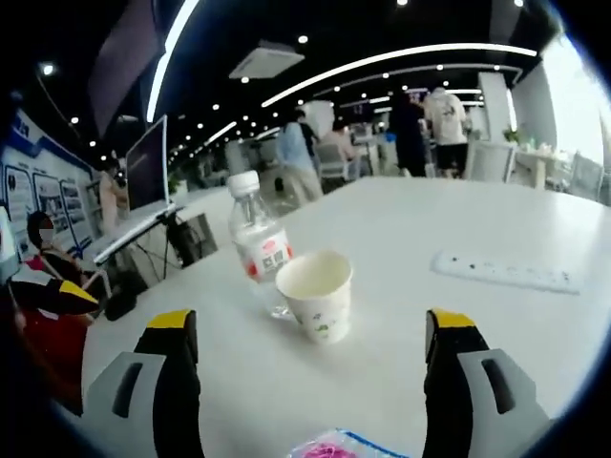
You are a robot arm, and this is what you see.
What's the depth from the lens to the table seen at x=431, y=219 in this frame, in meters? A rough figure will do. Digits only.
0.39
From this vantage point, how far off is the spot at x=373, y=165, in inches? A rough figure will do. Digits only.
130
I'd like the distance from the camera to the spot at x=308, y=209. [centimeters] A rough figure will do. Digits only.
63
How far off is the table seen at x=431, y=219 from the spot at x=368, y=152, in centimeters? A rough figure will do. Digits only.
307
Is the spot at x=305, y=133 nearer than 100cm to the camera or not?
Nope
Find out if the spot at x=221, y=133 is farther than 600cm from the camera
Nope
